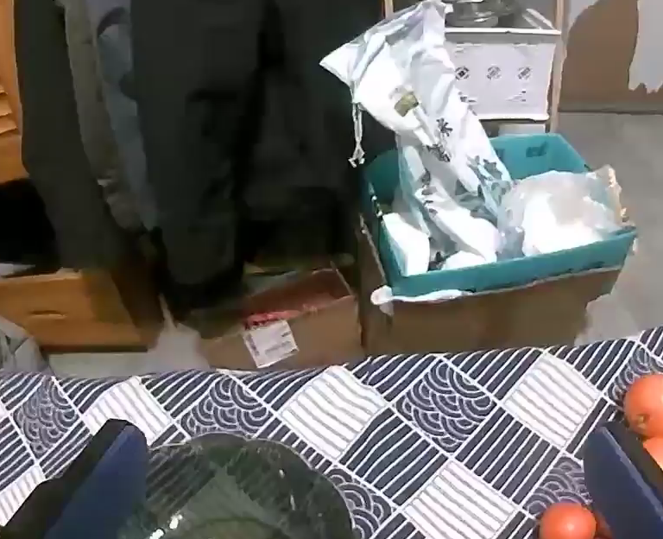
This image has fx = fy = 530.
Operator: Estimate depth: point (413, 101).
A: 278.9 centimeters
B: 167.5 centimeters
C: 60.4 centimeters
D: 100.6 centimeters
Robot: C
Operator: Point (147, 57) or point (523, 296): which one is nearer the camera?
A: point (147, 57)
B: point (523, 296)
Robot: A
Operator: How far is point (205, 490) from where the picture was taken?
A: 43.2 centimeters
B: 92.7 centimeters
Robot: A
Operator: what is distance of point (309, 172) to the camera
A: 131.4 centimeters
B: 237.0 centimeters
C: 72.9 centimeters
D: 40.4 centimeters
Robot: C
